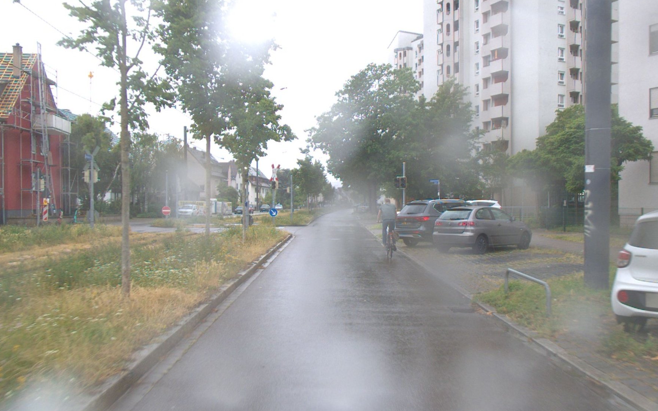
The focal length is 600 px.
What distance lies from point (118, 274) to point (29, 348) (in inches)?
179

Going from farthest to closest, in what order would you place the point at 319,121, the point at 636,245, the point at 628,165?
the point at 319,121 → the point at 628,165 → the point at 636,245

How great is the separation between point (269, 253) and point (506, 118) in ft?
202

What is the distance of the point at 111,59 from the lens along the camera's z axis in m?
7.95

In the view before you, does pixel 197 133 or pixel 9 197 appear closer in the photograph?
pixel 197 133

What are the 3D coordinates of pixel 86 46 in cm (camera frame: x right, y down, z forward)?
(-309, -193, 773)

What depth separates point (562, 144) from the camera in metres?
26.6

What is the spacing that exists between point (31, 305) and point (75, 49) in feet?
10.1

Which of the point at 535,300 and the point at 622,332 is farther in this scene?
the point at 535,300

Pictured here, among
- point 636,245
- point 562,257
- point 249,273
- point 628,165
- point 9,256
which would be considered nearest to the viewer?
point 636,245

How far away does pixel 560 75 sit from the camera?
2794 inches

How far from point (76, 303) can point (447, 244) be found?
1305 centimetres

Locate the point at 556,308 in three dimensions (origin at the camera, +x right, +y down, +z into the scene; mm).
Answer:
(3213, 1393, 8448)

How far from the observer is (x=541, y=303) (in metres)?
8.83

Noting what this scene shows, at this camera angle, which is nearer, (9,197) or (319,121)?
(9,197)

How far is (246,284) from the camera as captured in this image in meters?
11.3

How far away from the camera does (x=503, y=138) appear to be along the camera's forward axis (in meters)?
68.5

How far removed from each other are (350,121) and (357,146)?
2.49 meters

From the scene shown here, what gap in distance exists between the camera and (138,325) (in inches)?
258

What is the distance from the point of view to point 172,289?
831cm

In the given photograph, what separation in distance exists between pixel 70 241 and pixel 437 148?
38414 millimetres

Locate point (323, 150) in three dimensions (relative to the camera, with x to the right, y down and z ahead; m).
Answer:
(-0.52, -5.09, 59.03)

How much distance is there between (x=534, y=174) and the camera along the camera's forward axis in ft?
103
